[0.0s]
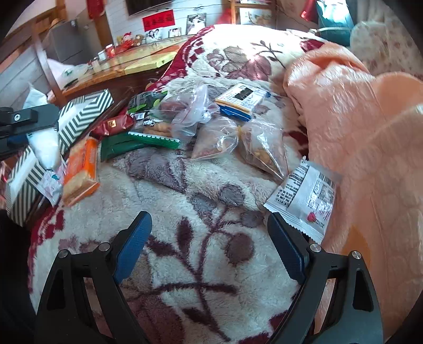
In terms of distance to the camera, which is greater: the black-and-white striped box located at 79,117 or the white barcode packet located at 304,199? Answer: black-and-white striped box
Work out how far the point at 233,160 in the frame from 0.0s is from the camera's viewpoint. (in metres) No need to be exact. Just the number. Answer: 0.18
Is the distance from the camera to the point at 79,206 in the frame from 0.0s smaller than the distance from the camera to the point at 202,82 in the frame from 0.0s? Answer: Yes
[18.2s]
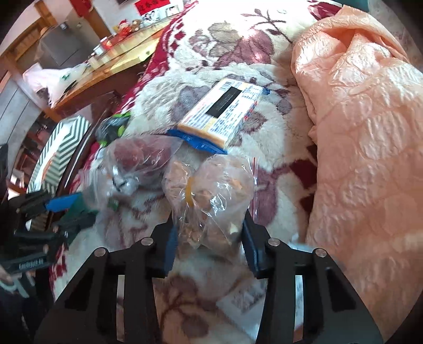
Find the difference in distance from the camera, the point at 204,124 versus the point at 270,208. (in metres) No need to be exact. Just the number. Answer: 0.02
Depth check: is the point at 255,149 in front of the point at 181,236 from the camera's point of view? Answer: No
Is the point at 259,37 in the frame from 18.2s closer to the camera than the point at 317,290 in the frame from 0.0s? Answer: No
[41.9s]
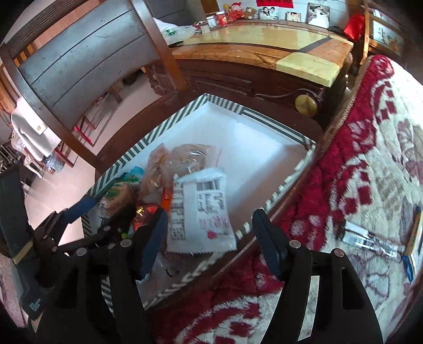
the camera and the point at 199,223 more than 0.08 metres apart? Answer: Yes
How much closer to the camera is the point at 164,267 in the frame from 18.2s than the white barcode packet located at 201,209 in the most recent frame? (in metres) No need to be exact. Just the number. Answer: 0.08
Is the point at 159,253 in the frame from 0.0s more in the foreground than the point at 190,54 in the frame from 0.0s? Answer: Yes
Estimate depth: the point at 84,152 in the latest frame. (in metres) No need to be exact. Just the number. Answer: 0.32
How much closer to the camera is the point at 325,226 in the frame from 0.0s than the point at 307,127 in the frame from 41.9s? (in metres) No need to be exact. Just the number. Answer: 0.12
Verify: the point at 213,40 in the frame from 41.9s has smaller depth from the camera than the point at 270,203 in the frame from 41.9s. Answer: No
